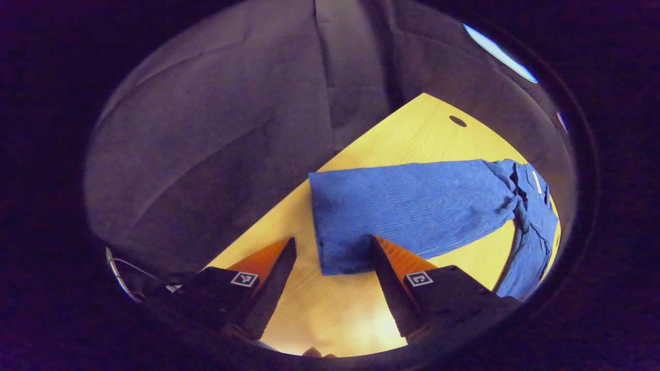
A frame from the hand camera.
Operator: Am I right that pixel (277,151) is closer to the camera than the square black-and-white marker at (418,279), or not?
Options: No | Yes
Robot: No
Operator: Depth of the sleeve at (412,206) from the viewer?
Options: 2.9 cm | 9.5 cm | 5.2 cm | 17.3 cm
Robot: 17.3 cm
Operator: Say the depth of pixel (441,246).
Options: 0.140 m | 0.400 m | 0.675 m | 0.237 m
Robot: 0.140 m
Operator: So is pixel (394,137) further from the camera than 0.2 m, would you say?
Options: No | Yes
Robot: Yes
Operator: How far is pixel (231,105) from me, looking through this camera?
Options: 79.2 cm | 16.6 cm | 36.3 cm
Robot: 36.3 cm
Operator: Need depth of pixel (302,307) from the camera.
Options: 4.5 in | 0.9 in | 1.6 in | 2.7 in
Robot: 4.5 in
